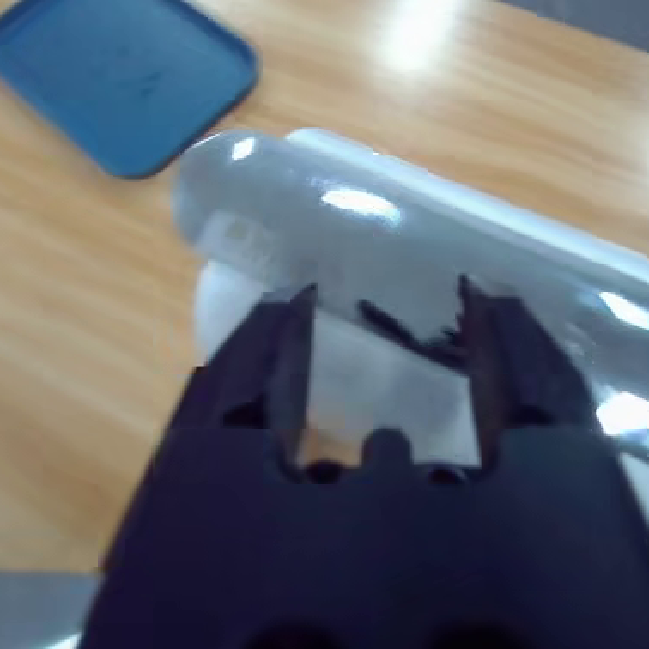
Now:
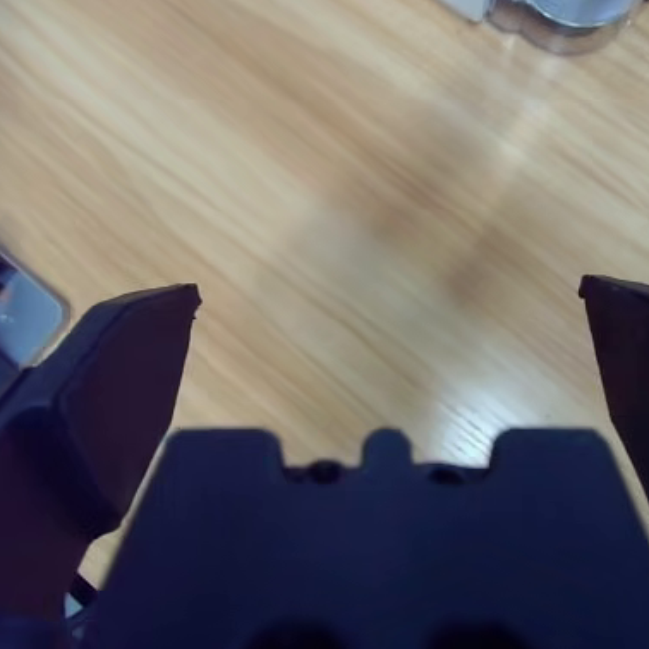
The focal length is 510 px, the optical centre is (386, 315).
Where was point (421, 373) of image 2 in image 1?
out of view
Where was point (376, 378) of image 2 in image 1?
out of view
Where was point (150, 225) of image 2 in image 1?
out of view
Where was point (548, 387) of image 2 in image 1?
out of view
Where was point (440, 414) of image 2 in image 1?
out of view
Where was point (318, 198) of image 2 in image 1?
out of view
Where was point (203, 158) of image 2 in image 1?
out of view
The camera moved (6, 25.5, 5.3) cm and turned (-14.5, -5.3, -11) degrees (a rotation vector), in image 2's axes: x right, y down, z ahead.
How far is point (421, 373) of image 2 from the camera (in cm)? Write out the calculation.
Same point in image 1: out of view, so can't triangulate
Estimated depth ≈ 27.8 cm
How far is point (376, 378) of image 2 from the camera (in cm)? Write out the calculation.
Same point in image 1: out of view, so can't triangulate
Estimated depth ≈ 27.9 cm
